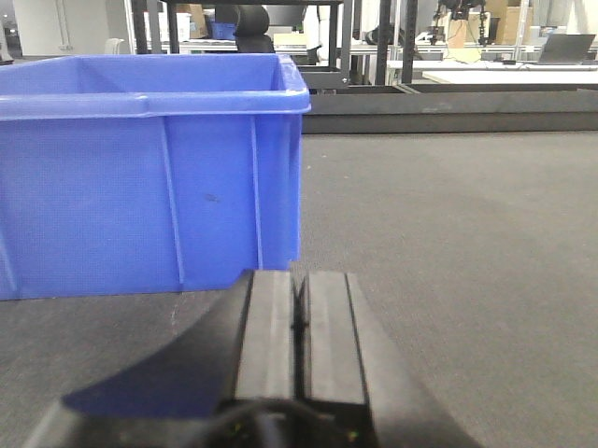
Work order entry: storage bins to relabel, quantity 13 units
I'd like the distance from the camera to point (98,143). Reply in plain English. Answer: The camera sees point (98,143) at a depth of 340 mm.
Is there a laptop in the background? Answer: Yes, at the right.
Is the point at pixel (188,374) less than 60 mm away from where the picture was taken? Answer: nope
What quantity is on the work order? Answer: The work order lists 13 units.
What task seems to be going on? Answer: The gripper seems to be working near a bin, perhaps to pick or place items, though it isn't clearly holding anything.
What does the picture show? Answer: A gripper points across a grey-brown surface toward a blue open-topped bin, with a cluttered workspace in the background.
